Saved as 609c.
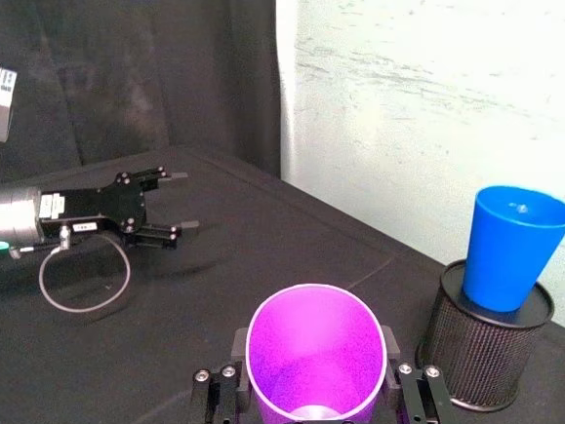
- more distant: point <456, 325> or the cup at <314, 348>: point <456, 325>
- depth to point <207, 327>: 39.7 centimeters
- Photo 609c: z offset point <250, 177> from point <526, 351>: 43.9 centimeters
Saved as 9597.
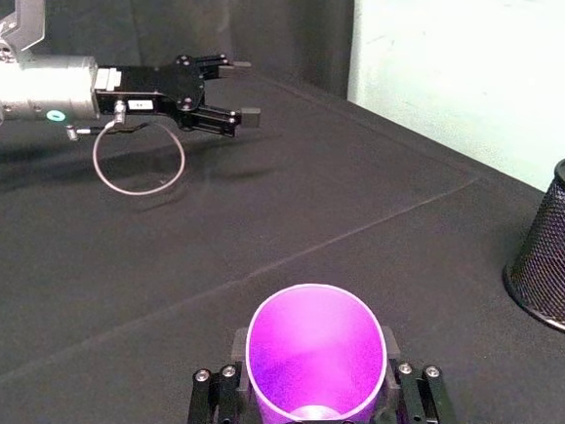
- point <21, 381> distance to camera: 23.4 centimeters
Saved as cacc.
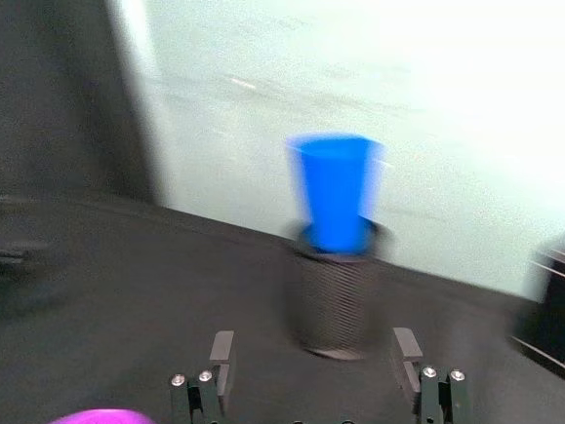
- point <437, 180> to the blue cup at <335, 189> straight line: 43.2 centimeters
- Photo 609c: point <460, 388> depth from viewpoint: 31.3 centimeters
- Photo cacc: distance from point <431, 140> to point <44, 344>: 59.3 centimeters
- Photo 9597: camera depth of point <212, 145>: 51.0 centimeters
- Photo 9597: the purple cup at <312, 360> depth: 17.1 centimeters
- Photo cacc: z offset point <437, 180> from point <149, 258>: 13.5 centimeters
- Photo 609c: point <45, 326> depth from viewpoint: 39.6 centimeters
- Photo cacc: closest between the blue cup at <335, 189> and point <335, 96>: the blue cup at <335, 189>
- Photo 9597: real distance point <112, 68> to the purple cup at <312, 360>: 32.9 centimeters
